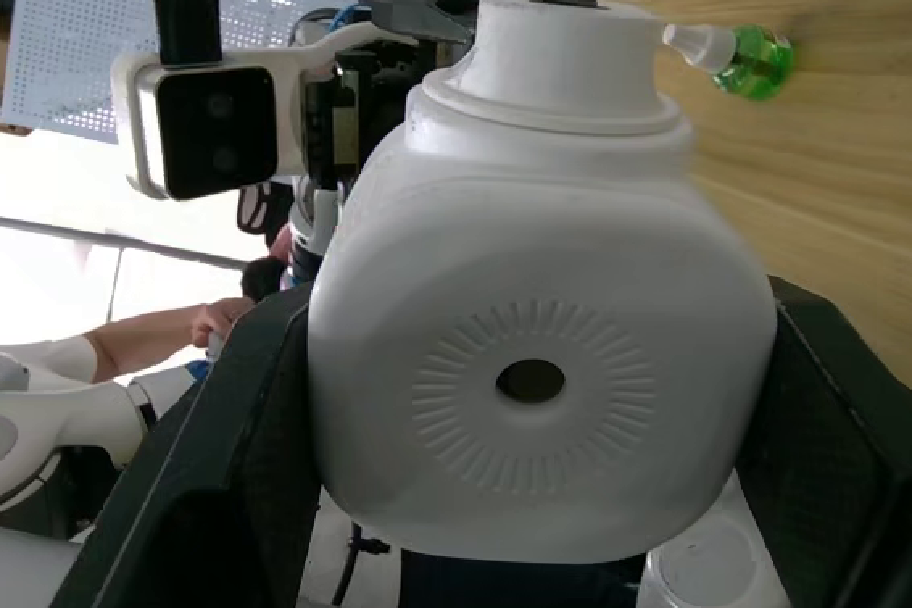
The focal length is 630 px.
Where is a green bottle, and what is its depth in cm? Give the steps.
Pixel: (748, 60)
Edge pixels: (716, 84), (735, 28)
Apparent size = sqrt((735 - 716)^2 + (84 - 28)^2) = 59 px
Physical size: about 3.7 cm
Depth = focal length * physical size / apparent size = 630 * 3.7 / 59 = 39.5 cm
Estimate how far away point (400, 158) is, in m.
0.082
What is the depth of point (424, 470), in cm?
8.1
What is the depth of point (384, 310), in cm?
7.0
